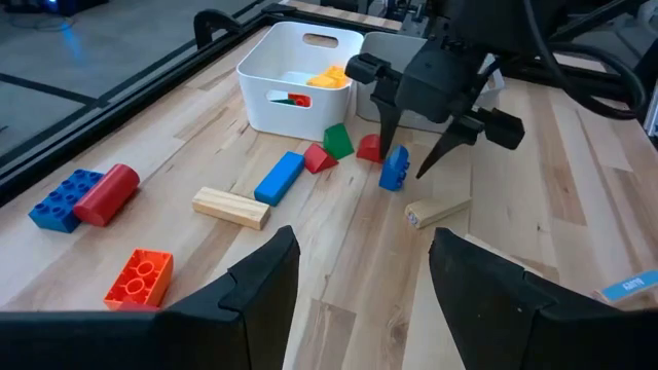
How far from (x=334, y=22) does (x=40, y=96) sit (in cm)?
224.4

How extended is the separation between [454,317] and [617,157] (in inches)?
21.67

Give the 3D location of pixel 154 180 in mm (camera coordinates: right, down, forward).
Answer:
(-199, -9, 370)

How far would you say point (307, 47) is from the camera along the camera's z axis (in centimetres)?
54.7

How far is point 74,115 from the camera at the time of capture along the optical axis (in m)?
1.906

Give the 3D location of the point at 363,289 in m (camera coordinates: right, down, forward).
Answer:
(0.028, 0.090, 0.297)

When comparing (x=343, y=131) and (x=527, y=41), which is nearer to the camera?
(x=527, y=41)

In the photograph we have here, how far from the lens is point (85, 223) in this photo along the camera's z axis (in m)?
0.322

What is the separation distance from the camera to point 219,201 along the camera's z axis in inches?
13.22

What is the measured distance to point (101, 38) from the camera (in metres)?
2.724

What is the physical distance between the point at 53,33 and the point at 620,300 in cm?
377.7

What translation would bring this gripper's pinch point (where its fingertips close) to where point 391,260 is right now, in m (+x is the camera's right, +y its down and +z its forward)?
(0.047, 0.051, 0.211)

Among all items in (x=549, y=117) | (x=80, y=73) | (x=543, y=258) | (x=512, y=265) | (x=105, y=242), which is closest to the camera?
(x=512, y=265)

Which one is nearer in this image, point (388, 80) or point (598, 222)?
point (388, 80)

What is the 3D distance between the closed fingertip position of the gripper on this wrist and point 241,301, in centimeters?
5.6

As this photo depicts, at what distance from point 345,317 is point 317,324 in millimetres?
25

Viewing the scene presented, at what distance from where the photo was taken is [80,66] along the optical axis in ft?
7.765

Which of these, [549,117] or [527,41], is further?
[549,117]

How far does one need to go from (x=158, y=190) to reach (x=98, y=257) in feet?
0.294

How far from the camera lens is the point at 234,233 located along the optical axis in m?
0.328

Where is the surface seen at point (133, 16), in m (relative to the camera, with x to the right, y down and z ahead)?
(-1.880, -1.617, 3.109)

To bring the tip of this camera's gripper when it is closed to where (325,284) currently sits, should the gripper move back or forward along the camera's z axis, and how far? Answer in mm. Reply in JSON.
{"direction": "forward", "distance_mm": 187}

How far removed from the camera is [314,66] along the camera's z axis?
563mm

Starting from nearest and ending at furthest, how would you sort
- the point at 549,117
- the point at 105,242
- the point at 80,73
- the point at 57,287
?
the point at 57,287 → the point at 105,242 → the point at 549,117 → the point at 80,73

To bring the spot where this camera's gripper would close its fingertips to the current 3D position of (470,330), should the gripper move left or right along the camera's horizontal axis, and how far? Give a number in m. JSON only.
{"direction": "right", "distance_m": 0.023}

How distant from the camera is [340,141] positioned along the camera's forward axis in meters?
0.422

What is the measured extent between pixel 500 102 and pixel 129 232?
576mm
